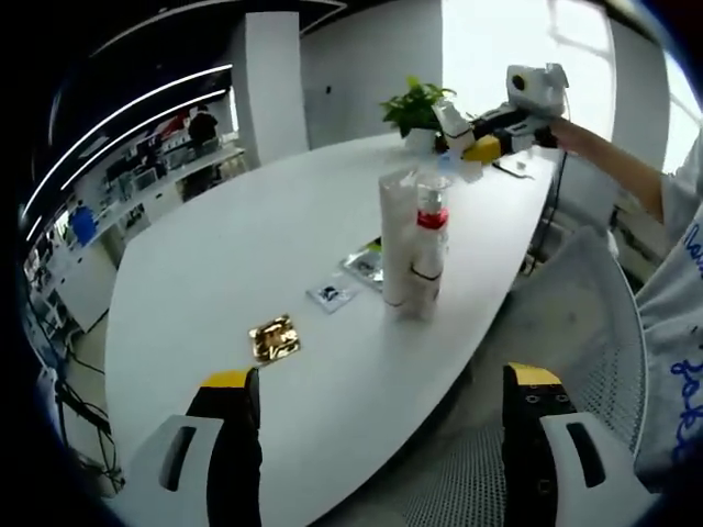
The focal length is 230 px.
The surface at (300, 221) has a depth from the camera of 506 mm.
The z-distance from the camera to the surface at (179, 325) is 284 mm.
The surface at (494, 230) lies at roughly 453 mm from the camera.
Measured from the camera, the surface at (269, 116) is 2045 mm away.
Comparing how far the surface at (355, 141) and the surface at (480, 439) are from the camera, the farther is the surface at (355, 141).
